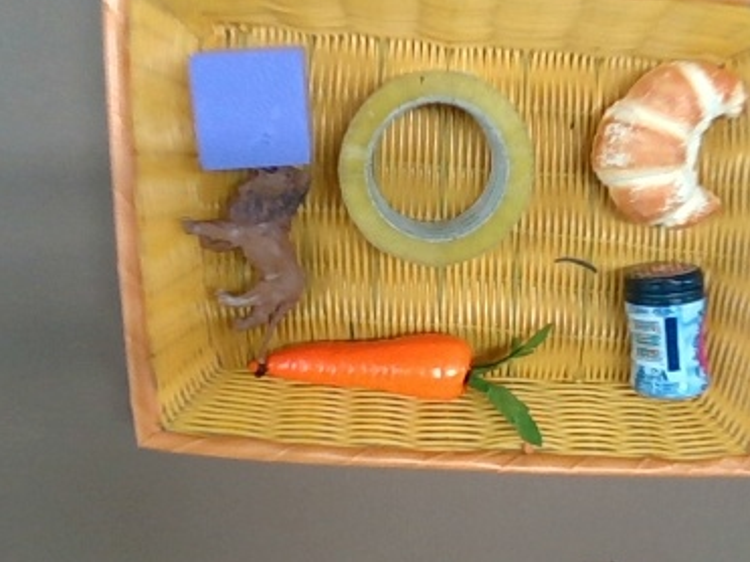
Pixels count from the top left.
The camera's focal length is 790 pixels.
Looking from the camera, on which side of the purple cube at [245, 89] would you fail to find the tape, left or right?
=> Left.
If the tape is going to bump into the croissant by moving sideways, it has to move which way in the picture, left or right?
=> Right.
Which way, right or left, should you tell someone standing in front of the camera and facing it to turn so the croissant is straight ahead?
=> Left.
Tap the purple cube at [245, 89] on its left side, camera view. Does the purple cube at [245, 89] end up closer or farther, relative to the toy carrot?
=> Closer.
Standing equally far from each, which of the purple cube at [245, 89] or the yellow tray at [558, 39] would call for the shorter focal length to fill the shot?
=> The yellow tray.
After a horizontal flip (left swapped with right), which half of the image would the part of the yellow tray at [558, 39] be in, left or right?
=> Left.
